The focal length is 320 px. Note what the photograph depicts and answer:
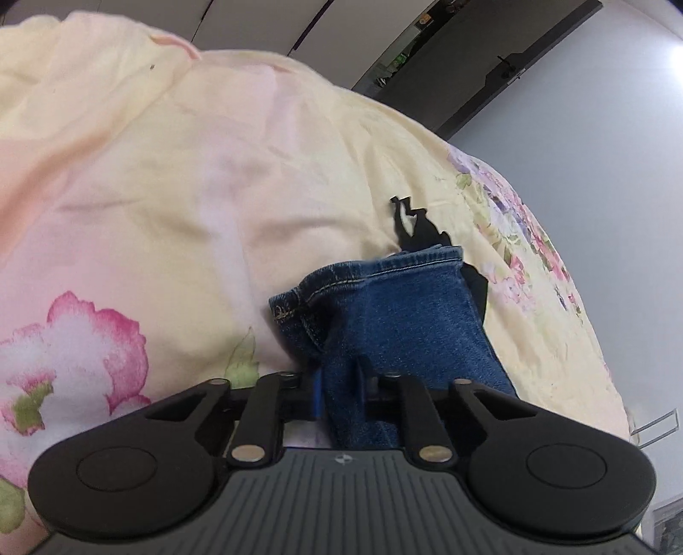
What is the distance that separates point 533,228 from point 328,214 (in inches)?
28.03

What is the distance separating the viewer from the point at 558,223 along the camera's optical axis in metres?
1.602

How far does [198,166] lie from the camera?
13.4 cm

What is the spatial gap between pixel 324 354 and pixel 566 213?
202.7 cm

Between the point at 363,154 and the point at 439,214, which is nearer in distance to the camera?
the point at 363,154

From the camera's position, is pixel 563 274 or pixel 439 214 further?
pixel 563 274

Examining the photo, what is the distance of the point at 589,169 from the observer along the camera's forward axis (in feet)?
4.589

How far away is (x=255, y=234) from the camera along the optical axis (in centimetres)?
15.1

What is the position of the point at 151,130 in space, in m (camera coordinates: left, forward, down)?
(0.095, 0.123, -0.077)

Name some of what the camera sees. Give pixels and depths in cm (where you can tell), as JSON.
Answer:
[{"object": "pants", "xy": [409, 308]}, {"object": "bedspread", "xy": [192, 170], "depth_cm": 13.0}]

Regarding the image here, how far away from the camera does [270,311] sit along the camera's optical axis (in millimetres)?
143

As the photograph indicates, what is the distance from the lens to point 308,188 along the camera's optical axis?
0.191 metres

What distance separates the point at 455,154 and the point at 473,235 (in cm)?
22.2

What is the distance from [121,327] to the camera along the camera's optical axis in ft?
0.284

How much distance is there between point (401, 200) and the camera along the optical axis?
262 millimetres

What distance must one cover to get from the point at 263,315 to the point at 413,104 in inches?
94.15

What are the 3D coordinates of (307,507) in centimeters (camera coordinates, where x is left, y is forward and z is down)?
(0.6, 4.6, 3.9)

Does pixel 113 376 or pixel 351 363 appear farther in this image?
pixel 351 363
